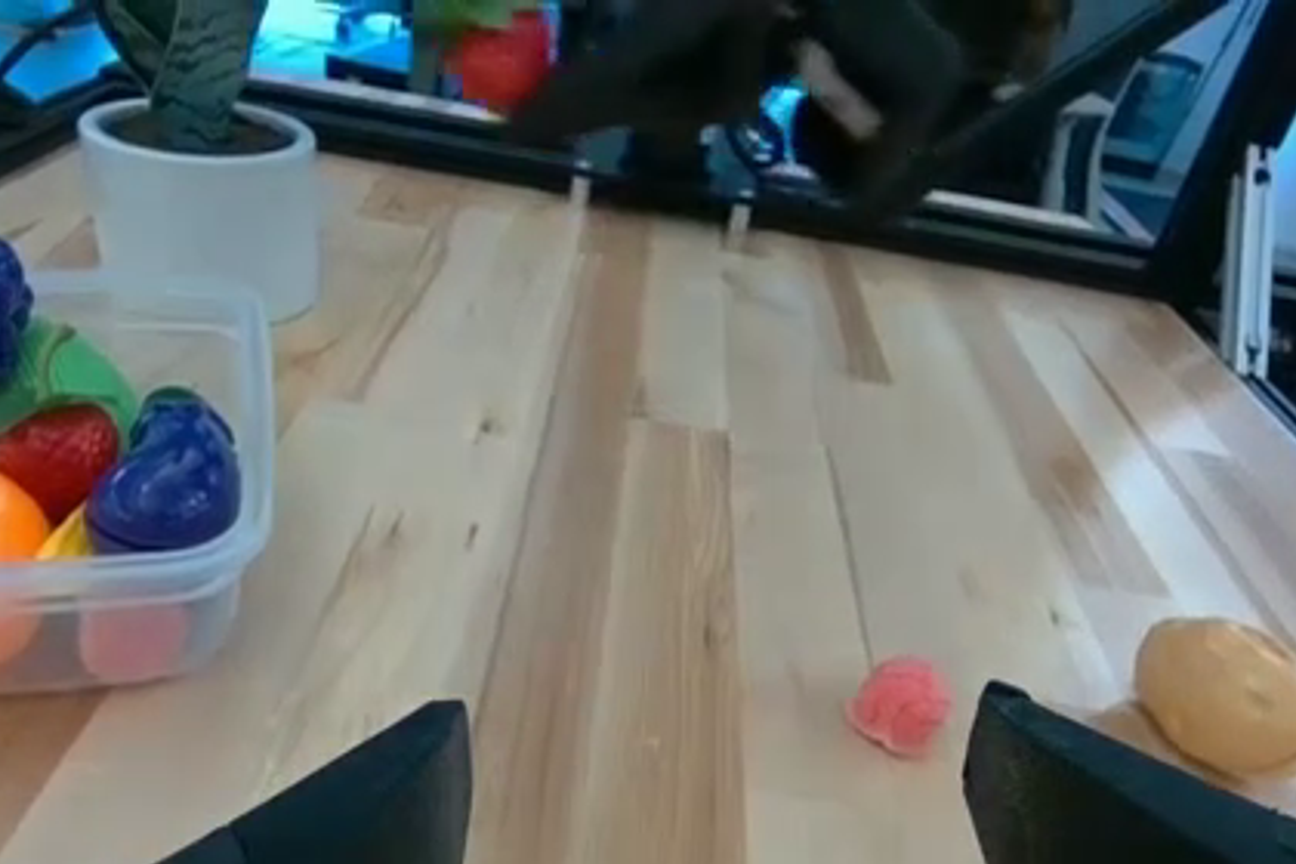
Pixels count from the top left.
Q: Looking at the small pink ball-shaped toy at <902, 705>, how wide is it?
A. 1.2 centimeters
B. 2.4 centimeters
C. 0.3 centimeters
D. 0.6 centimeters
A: B.
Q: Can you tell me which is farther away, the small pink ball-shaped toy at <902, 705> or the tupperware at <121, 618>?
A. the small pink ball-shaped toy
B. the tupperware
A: A.
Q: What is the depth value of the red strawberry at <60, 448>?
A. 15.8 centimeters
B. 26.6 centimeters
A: B.
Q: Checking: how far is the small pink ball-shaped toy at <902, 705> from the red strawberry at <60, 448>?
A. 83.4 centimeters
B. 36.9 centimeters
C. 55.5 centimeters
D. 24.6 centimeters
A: D.
